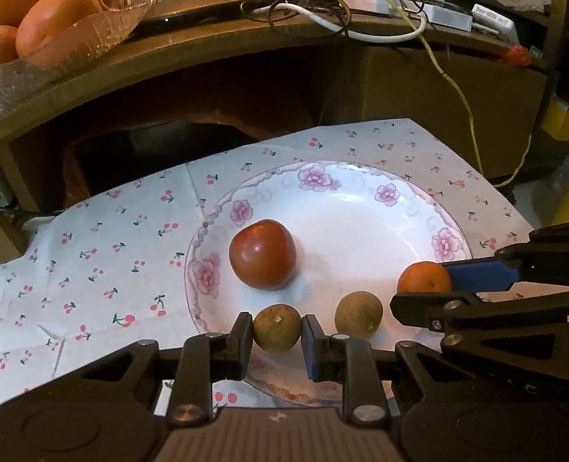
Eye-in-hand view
> What's the straight distance from the spot at pixel (x=475, y=159) over to the spot at pixel (x=29, y=361)?
A. 29.8cm
B. 6.7cm
C. 14.1cm
D. 62.9cm
D.
> What's the camera's distance to the spot at pixel (x=245, y=215)?
A. 12.8cm
B. 7.2cm
C. 40.7cm
D. 22.8cm
D.
> Say whether the spot at pixel (x=497, y=286) sits closer to the lens than the spot at pixel (x=475, y=159) does.
A. No
B. Yes
B.
> Estimate, in the real 3D scene, the distance from the spot at pixel (x=497, y=286) to the spot at pixel (x=245, y=215).
A. 17.4cm
B. 48.9cm
C. 29.2cm
D. 81.9cm
A.
> What's the range from the camera to the spot at pixel (x=60, y=348)?
A. 6.0cm
B. 12.2cm
C. 17.3cm
D. 8.6cm
C.
> distance from camera to the spot at pixel (x=365, y=418)?
A. 3.8cm
B. 5.5cm
B.
> Depth reading at the spot at pixel (x=29, y=361)?
A. 16.2cm
B. 23.6cm
C. 7.6cm
D. 11.1cm
A.
